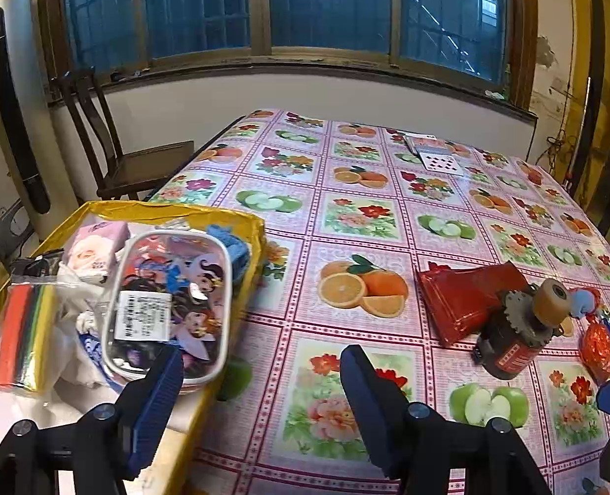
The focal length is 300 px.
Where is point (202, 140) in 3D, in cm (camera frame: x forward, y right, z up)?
(145.8, -51.9, 56.8)

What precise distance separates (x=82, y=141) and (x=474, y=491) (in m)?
1.278

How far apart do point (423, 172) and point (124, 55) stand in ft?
5.857

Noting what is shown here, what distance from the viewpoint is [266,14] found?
3.777 ft

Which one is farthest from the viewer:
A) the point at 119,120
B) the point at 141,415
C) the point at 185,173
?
the point at 119,120

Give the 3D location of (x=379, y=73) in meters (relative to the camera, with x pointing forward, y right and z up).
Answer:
(1.197, 0.363, 0.788)

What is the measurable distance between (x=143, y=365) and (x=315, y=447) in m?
0.121

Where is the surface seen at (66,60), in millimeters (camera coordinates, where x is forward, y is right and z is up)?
(1213, -1441, 1269)

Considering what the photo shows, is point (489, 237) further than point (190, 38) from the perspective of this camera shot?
No

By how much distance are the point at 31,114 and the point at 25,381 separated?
1.816 m

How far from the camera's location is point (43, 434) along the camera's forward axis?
5.0cm

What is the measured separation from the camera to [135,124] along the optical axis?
4.629ft

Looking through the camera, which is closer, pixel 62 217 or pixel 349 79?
pixel 349 79

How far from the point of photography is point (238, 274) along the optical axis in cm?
23.6

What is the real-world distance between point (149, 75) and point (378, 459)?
5.708ft

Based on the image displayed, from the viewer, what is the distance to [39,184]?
1244 mm

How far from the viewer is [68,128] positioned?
1385 mm

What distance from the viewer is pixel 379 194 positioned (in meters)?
0.443

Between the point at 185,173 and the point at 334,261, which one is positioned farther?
the point at 185,173

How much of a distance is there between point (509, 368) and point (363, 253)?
195 mm

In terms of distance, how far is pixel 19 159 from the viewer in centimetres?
107.5

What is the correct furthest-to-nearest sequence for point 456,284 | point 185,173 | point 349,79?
point 349,79 > point 185,173 > point 456,284

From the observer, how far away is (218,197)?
39.2cm
